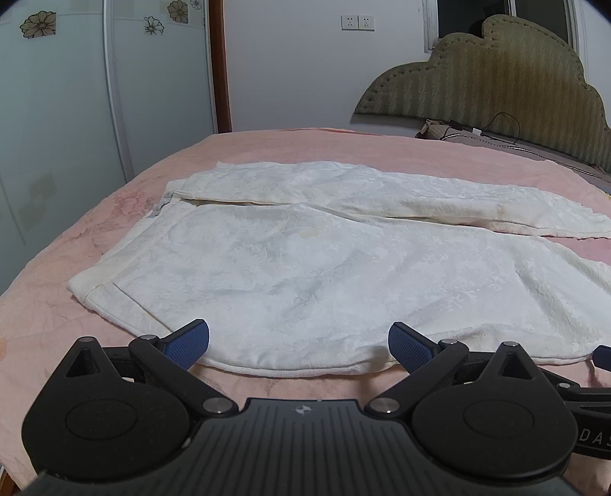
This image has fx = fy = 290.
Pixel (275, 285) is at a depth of 9 inches.
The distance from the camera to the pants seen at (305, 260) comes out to 10 inches.
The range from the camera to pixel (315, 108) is 54 inches.
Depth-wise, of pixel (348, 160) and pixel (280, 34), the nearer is pixel (348, 160).
